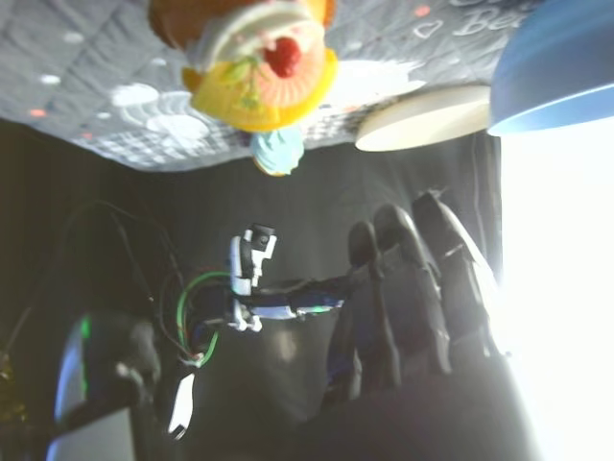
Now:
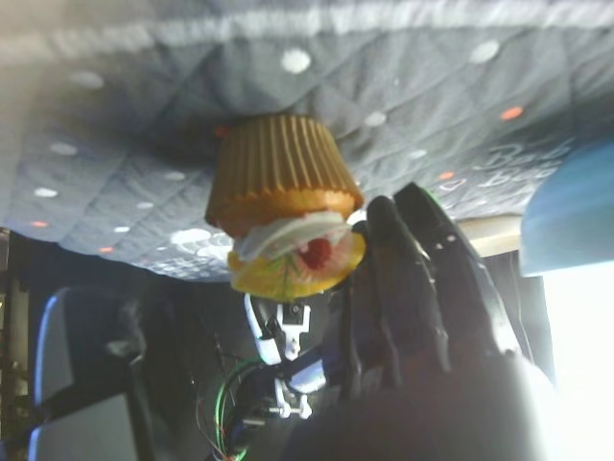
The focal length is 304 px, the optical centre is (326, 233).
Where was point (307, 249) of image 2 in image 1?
[274, 47]
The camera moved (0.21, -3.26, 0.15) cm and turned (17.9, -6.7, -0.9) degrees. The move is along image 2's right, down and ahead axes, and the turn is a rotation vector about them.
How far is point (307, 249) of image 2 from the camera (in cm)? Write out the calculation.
In image 1: (274, 47)
Lens distortion: small
Without the rotation = (274, 47) rotated by (-17.9, 6.7, 0.9) degrees = (316, 161)
Shift in y = 161 - 249 = -88 px
Pixels from centre = 161 - 233 = -72 px
Depth = (focal length × move down - pixels from centre × move ahead) / shift = (304 × (-3.26) - (-72) × 0.15) / (-88) = (-991.04 - (-10.8)) / (-88) = -980.24 / (-88) = 11.1 cm
